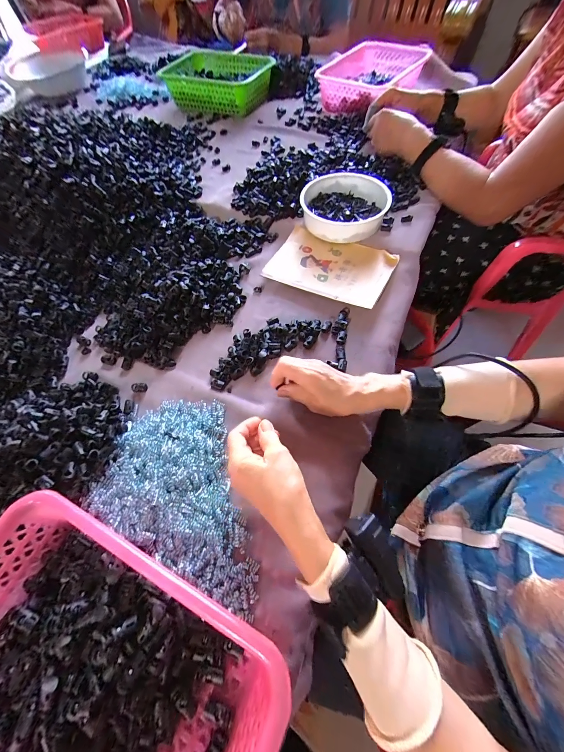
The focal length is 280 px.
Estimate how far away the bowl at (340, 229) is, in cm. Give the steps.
Endpoints: (299, 201), (391, 201)
Physical span ≈ 17.8 cm
Span in pixels = 391 − 299 = 92 px
Depth = focal length × physical span ÷ span in pixels = 280 × 17.8 ÷ 92 = 54.2 cm
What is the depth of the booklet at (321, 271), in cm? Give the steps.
Endpoints: (277, 250), (387, 283)
Physical span ≈ 20.2 cm
Span in pixels = √((387 − 277)² + (283 − 250)²) = 115 px
Depth = focal length × physical span ÷ span in pixels = 280 × 20.2 ÷ 115 = 49.2 cm
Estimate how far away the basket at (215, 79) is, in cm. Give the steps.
Endpoints: (157, 73), (270, 82)
Physical span ≈ 32.9 cm
Span in pixels = √((270 − 157)² + (82 − 73)²) = 113 px
Depth = focal length × physical span ÷ span in pixels = 280 × 32.9 ÷ 113 = 81.5 cm
